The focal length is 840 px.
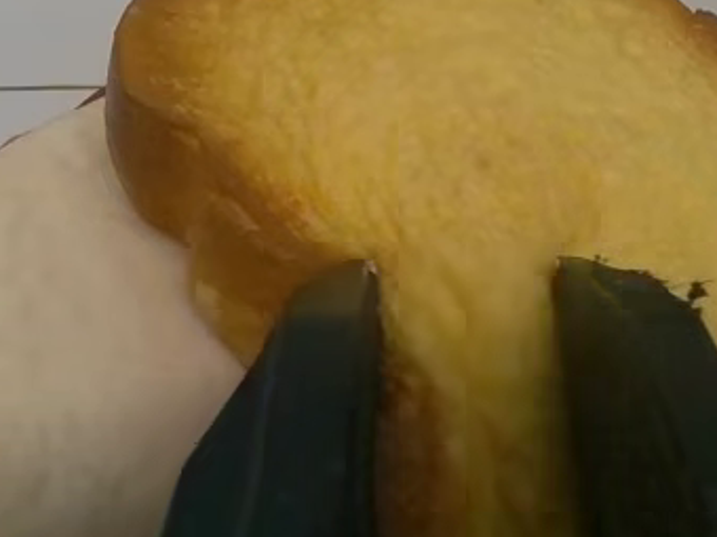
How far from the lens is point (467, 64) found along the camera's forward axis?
0.386 feet

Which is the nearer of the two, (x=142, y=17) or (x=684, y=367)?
(x=684, y=367)

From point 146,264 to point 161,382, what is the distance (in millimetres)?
16

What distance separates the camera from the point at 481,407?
3.64 inches

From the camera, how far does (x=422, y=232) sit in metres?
0.102

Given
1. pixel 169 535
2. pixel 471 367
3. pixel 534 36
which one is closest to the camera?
pixel 169 535

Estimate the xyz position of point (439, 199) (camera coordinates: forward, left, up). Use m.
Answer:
(0.105, -0.010, 0.009)

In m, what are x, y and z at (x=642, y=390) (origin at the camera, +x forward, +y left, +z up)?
(0.073, -0.025, -0.011)

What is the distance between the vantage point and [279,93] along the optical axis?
0.355 feet

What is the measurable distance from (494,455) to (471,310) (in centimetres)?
1.7

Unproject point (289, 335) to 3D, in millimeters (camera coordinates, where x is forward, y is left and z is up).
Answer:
(81, 6, -6)

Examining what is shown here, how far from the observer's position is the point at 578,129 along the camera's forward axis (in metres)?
0.117

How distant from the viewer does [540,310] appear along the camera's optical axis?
10.1 cm

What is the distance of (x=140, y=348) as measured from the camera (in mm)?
106

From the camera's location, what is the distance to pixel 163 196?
0.108m

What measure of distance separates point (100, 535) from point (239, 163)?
46 mm

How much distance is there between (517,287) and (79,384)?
0.178ft

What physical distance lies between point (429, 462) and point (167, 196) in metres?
0.048

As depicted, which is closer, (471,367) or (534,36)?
(471,367)

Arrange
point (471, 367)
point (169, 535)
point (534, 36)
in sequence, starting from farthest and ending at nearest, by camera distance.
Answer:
1. point (534, 36)
2. point (471, 367)
3. point (169, 535)

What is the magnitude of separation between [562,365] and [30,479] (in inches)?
2.49

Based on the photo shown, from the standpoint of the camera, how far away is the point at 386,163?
10.6cm

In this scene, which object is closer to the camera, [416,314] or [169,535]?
[169,535]
